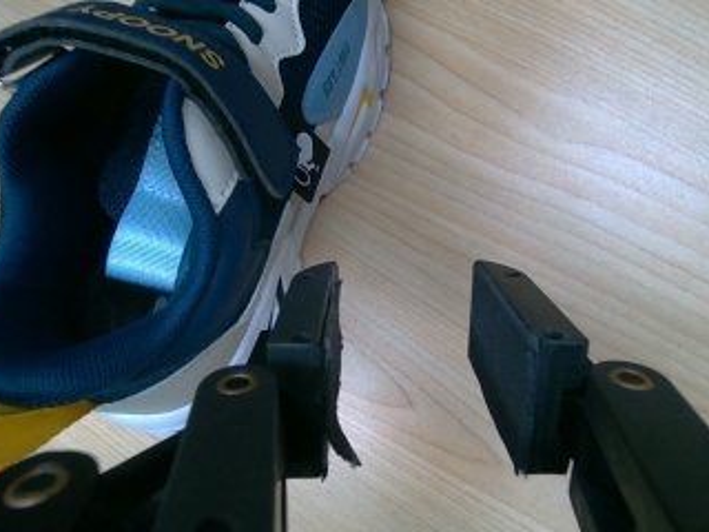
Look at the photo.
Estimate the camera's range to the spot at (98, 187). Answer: 15.7 centimeters
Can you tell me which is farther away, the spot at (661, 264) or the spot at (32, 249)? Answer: the spot at (661, 264)
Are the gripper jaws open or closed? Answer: Open, with nothing between them
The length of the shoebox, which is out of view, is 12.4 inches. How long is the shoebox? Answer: The shoebox is 12.4 inches long.
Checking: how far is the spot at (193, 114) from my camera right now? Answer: 12.1 centimeters
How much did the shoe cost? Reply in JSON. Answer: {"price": null, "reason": "The photo does not show the price."}
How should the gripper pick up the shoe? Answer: Move the jaws over to one side wall of the shoe and pinch it gently before lifting.
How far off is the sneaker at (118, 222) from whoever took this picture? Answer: 14.5 centimeters
